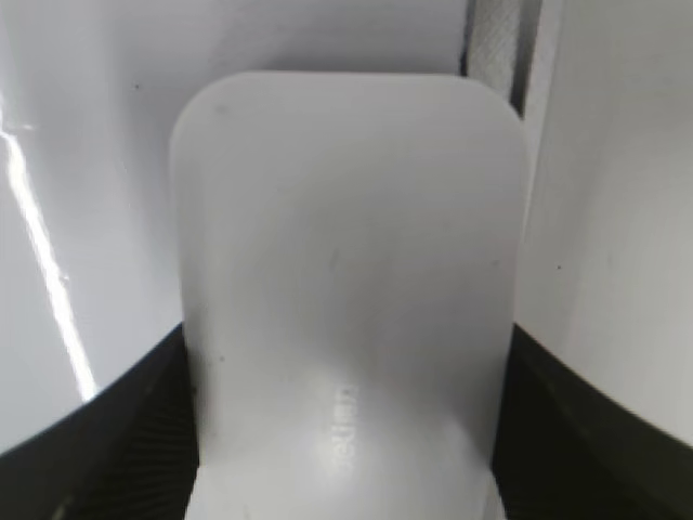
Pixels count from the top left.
**Question:** Depth difference? the surface at 172,297 vs. the surface at 396,332. (in cm)
**Answer:** 5.0

**Question:** how far apart the surface at 426,363 and the eraser @ 347,270
(in cm)
**Answer:** 2.3

**Question:** What's the distance from my viewpoint to the eraser @ 347,270, in cm?
**Answer:** 9.2

**Question:** Estimate the distance from the camera to the surface at 293,416. (in cm)
**Answer:** 10.1

